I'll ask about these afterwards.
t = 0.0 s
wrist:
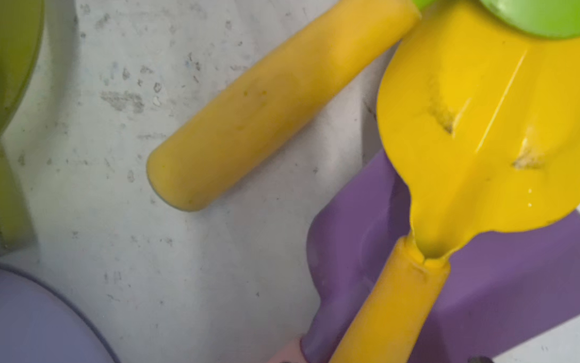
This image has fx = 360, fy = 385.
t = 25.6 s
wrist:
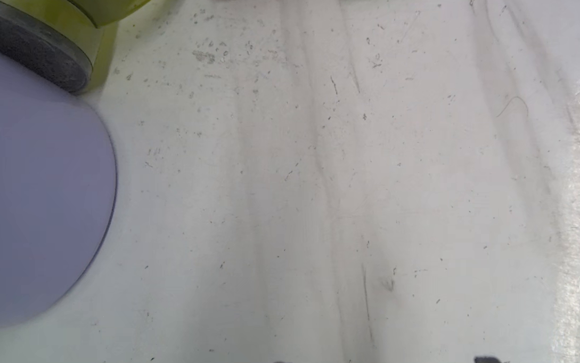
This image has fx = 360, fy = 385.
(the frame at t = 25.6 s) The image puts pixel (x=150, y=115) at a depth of 279mm.
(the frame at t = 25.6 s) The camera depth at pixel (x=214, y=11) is 278mm.
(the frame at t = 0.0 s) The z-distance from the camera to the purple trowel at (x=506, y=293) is 103mm.
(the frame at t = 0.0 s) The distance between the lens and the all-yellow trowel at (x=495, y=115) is 77mm.
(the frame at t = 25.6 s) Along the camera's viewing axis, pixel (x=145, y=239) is 261mm out.
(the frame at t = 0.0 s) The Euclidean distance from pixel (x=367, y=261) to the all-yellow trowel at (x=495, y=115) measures 59mm.
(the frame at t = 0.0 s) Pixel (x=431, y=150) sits 85mm from the camera.
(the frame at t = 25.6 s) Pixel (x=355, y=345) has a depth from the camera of 200mm.
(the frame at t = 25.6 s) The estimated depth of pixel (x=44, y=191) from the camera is 229mm.
